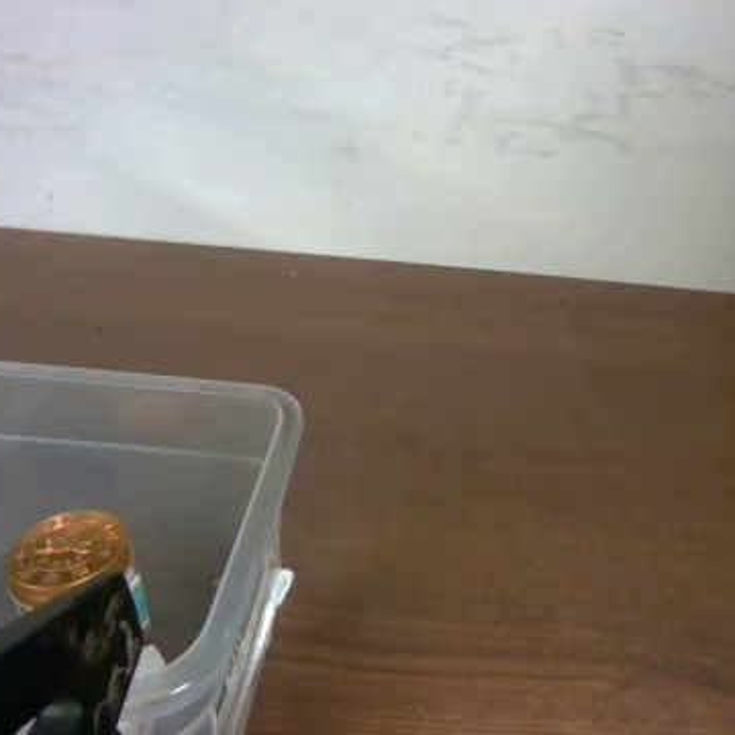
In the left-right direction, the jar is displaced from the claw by 138mm left.
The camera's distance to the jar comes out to 237mm.
